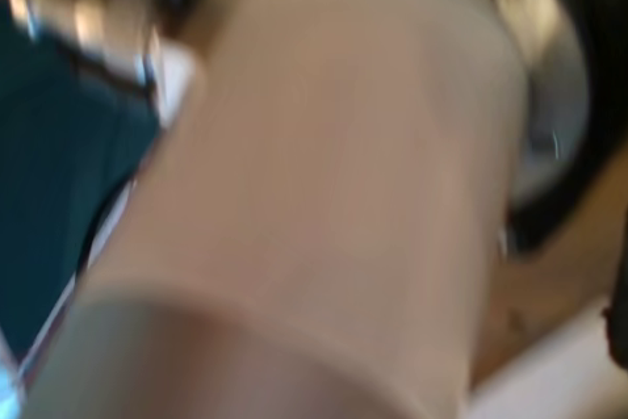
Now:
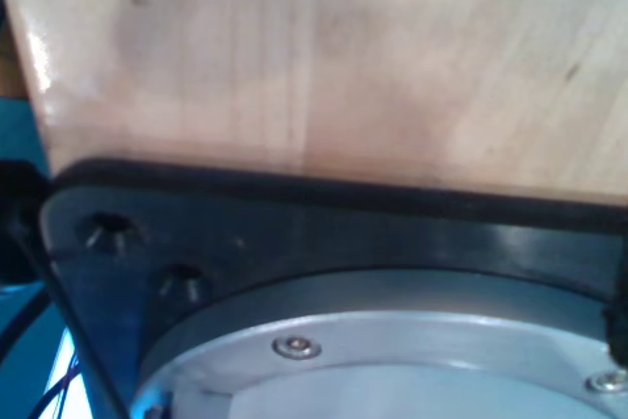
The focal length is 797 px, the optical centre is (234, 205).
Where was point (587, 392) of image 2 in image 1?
[497, 5]
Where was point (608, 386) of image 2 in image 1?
[512, 3]
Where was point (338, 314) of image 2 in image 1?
out of view
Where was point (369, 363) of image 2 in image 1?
out of view
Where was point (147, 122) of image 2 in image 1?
out of view
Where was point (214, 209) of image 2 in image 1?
out of view
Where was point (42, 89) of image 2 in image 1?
out of view
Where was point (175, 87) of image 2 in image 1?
out of view
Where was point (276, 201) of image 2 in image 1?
out of view
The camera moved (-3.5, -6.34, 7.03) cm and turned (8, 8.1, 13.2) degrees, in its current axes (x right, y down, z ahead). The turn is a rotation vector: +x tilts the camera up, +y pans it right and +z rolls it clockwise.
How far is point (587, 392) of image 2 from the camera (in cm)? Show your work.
Same point in image 1: (497, 5)
Lens distortion: small
Corrected for the turn = (497, 5) rotated by (-8, -8.1, -13.2) degrees = (336, 85)
Shift in y = 85 - 392 = -307 px
Pixels from centre = 85 - 205 = -120 px
Depth = (focal length * move down - pixels from centre * move ahead) / shift = (797 * (-6.34) - (-120) * 7.03) / (-307) = (-5052.98 - (-843.6)) / (-307) = -4209.38 / (-307) = 13.7 cm
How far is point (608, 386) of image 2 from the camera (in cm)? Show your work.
Same point in image 1: (512, 3)
Lens distortion: small
Corrected for the turn = (512, 3) rotated by (-8, -8.1, -13.2) degrees = (348, 81)
Shift in y = 81 - 386 = -305 px
Pixels from centre = 81 - 205 = -124 px
Depth = (focal length * move down - pixels from centre * move ahead) / shift = (797 * (-6.34) - (-124) * 7.03) / (-305) = (-5052.98 - (-871.72)) / (-305) = -4181.26 / (-305) = 13.7 cm
